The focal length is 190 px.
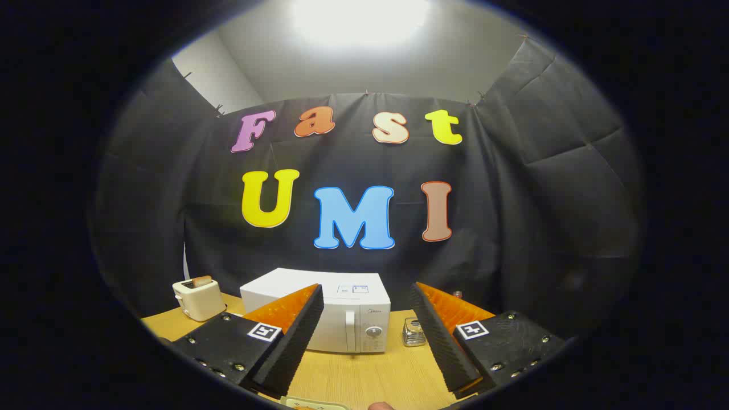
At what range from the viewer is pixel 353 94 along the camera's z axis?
33.16 inches

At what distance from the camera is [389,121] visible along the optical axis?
80.7 centimetres

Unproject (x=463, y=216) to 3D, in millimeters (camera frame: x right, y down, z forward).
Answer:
(398, 18, 726)

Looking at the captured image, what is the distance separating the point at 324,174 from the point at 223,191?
544mm

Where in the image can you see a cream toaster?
(198, 299)

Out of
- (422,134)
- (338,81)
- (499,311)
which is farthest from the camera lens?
(338,81)

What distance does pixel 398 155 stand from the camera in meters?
0.778

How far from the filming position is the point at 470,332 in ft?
0.204

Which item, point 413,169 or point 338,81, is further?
point 338,81

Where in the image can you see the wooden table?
(370,376)

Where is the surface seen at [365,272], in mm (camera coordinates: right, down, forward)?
(-18, 273, 706)

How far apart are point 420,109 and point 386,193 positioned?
59.5cm

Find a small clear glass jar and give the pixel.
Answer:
(413,332)

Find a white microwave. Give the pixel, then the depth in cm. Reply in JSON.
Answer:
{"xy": [336, 310], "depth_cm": 34.9}

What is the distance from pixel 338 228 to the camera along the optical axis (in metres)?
0.727

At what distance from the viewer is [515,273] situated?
0.545 metres

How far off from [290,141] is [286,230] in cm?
49.0

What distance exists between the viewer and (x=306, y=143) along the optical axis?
0.788 meters

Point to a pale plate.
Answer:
[316,404]

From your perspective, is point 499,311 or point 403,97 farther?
point 403,97

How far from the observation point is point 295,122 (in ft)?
2.652

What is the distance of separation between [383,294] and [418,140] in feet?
2.453
